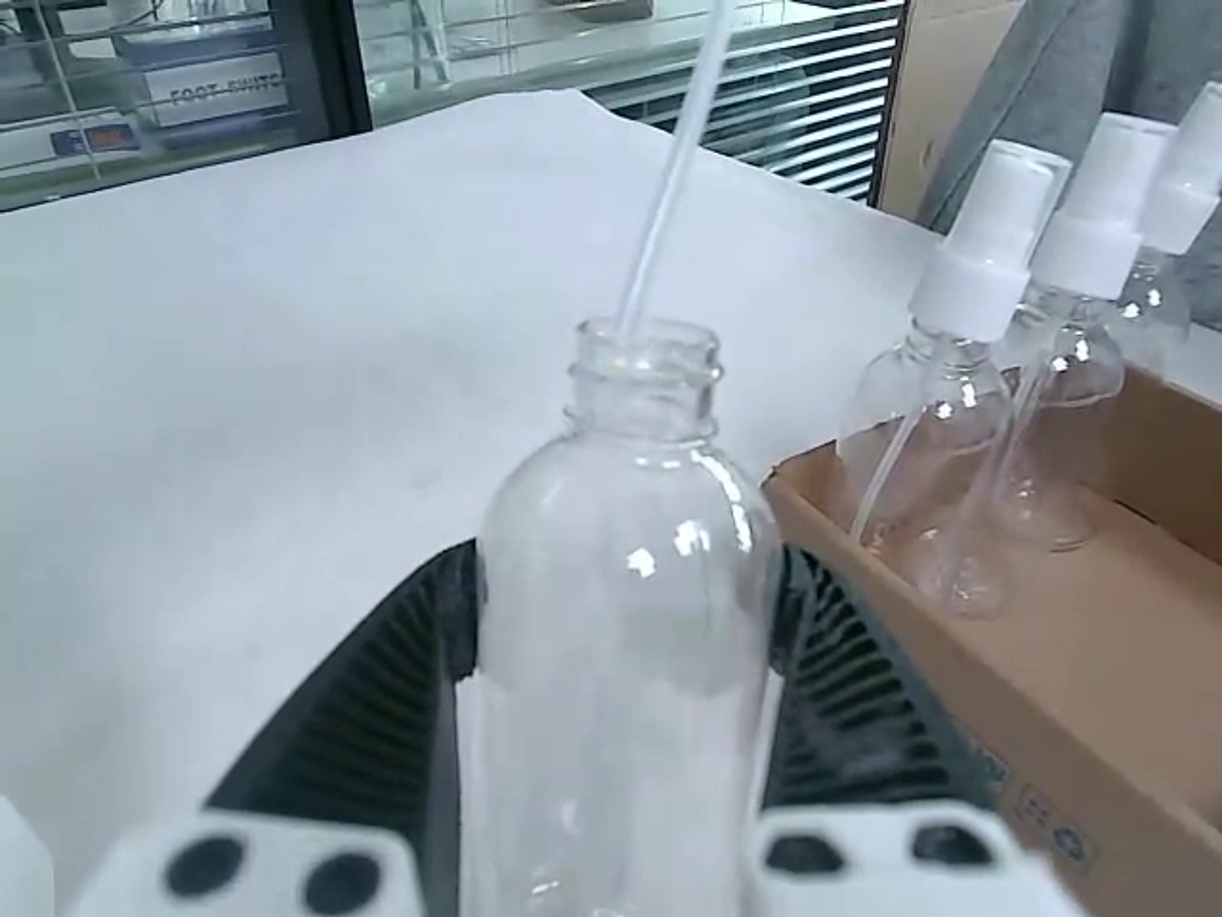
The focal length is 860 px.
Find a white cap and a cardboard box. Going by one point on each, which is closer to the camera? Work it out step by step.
White cap: at (974, 285), depth ~ 20.2 cm
Cardboard box: at (1083, 696), depth ~ 26.1 cm
Compare the depths: 20.2 < 26.1
Closer to the camera: white cap
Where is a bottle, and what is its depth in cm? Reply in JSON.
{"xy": [927, 421], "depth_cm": 22.6}
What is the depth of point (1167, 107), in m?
0.427
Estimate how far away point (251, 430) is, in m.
0.361
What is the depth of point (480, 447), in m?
0.357
